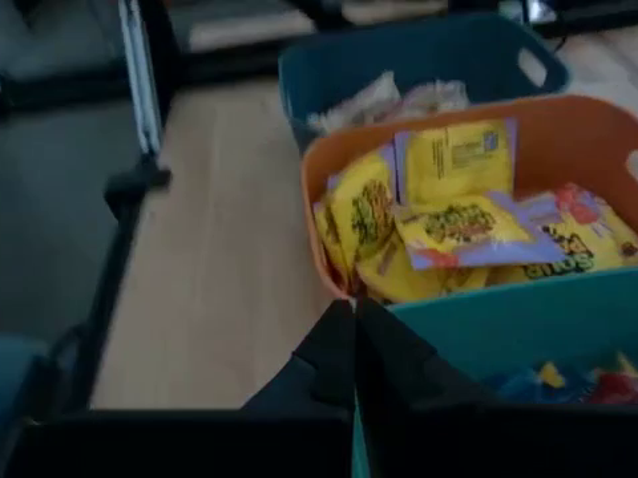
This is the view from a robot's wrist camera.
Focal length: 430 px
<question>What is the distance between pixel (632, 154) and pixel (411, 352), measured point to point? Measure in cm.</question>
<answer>27.1</answer>
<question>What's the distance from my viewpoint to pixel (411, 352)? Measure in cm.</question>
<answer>7.4</answer>
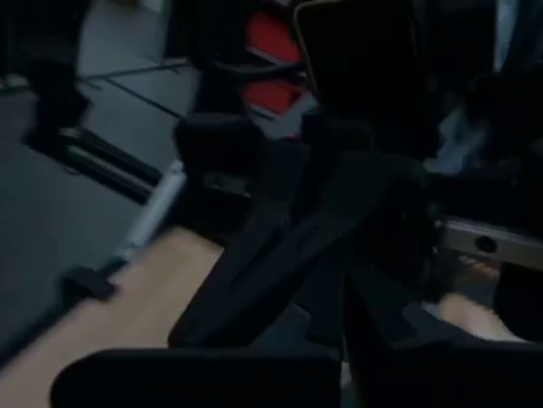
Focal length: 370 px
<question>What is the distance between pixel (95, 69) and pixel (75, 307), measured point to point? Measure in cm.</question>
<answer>321.3</answer>
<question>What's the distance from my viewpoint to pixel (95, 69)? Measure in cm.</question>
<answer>312.1</answer>
